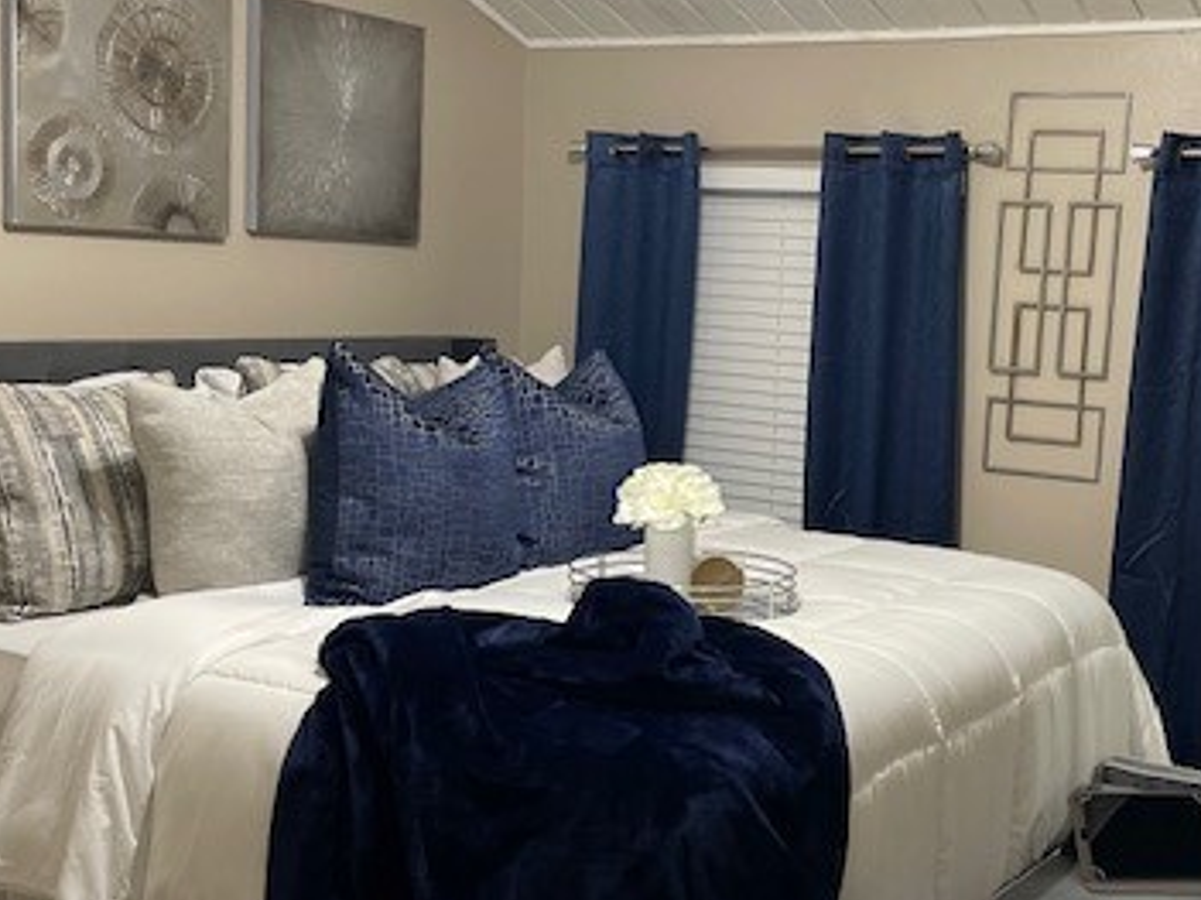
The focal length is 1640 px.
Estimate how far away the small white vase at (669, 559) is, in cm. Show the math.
Opposite edges: (684, 522), (684, 595)
True size: about 14.1 cm
Apparent size = 595 - 522 = 73 px
Depth = focal length * true size / apparent size = 1640 * 14.1 / 73 = 316.8 cm
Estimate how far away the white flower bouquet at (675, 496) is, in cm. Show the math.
Opposite edges: (615, 506), (723, 501)
True size: about 20.9 cm
Apparent size = sqrt((723 - 615)^2 + (506 - 501)^2) = 108 px
Depth = focal length * true size / apparent size = 1640 * 20.9 / 108 = 317.4 cm
